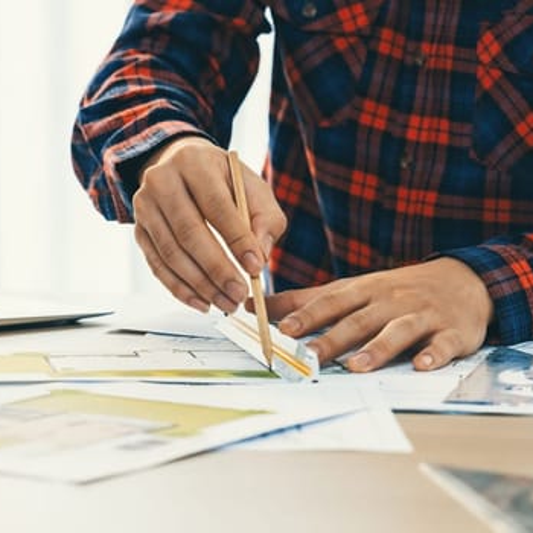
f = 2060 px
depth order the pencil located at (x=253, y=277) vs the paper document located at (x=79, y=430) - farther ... pencil
